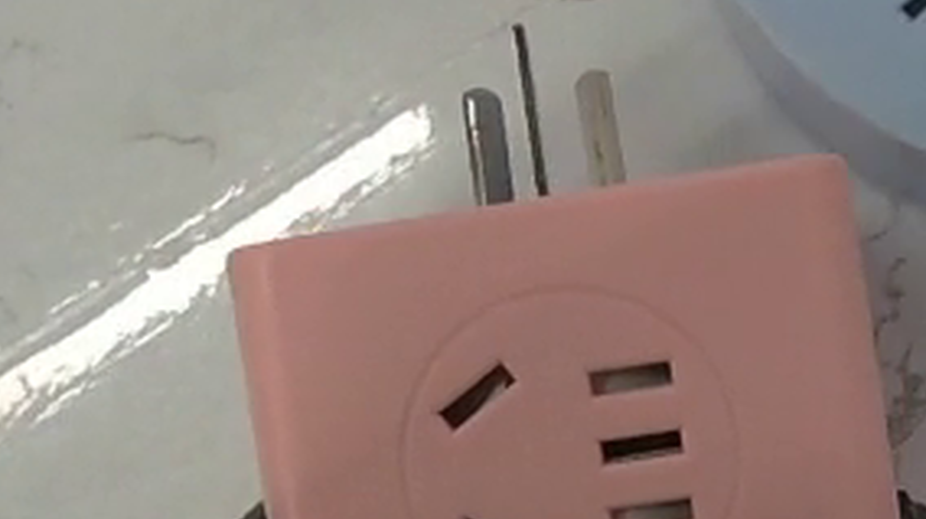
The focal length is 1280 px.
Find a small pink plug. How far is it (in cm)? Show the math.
Position in the image: (568, 435)
Edges: (267, 497), (883, 406)
Size in the image = √((883 - 267)² + (497 - 406)²) = 623 px
Real size ≈ 5.8 cm
Distance = focal length × real size / size in the image = 1280 × 5.8 / 623 = 11.9 cm
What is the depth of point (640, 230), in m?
0.118
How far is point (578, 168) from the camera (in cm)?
18.0
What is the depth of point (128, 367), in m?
0.185
